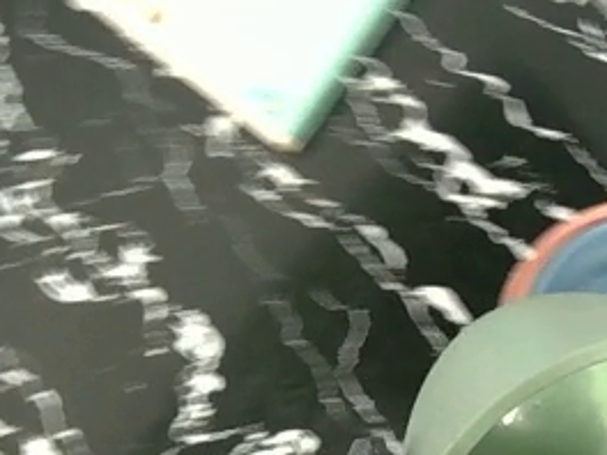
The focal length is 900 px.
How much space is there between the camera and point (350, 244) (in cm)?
44.0

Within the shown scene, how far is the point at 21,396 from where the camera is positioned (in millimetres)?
484

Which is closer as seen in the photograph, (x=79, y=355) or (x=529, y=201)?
(x=529, y=201)

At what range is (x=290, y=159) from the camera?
45.2cm

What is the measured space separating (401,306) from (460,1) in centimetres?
14.6

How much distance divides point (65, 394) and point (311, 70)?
0.682 feet

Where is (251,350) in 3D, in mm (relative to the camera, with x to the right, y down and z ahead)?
(-25, 61, 450)

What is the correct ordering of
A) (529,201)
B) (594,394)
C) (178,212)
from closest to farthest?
(594,394) → (529,201) → (178,212)

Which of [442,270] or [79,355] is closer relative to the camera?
[442,270]

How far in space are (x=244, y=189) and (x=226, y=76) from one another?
0.180ft

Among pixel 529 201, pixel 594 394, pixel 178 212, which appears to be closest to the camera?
pixel 594 394

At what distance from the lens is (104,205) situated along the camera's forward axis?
478 mm

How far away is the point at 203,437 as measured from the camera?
454 mm

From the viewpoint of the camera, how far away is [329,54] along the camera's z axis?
42.6 centimetres

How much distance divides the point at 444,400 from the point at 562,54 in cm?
31.7

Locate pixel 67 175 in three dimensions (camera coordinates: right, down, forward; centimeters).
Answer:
(-11.8, -2.4, 48.5)

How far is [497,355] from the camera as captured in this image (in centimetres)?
13.5

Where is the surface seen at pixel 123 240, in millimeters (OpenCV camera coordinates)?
(-89, 8, 474)

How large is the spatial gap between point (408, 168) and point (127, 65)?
0.15 meters

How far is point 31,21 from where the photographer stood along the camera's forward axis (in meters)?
0.50

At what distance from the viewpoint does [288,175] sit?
1.480 ft

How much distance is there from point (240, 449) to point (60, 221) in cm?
14.9
